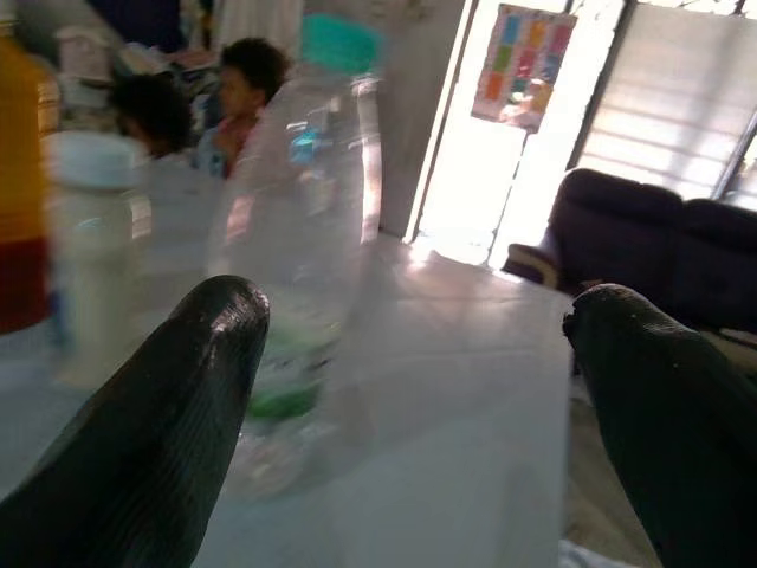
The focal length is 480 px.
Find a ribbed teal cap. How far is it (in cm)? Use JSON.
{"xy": [343, 46], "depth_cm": 16.7}
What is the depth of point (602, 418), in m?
0.086
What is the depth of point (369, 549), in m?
0.212
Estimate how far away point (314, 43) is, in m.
0.167
